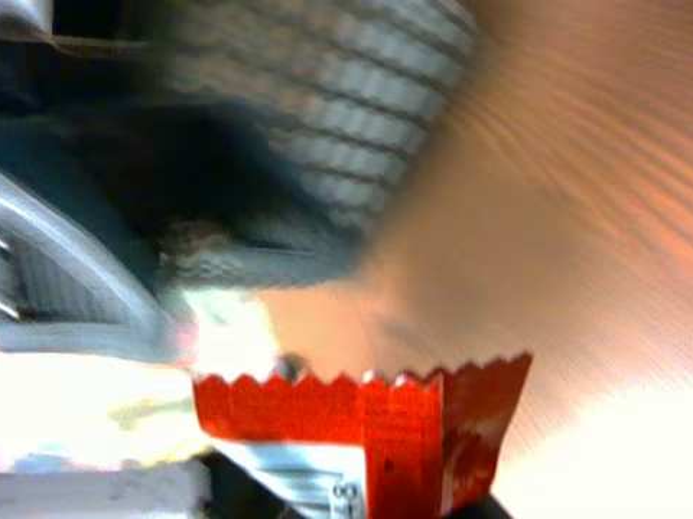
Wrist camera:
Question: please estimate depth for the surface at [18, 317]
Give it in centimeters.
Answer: 12.5 cm.

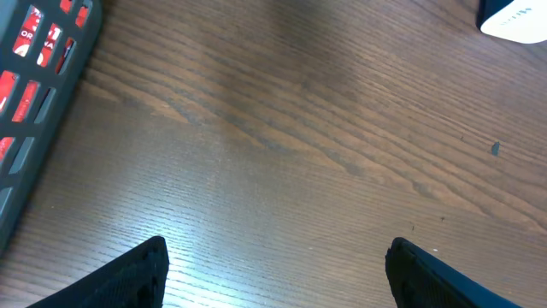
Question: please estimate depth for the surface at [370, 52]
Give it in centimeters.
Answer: 29.0 cm.

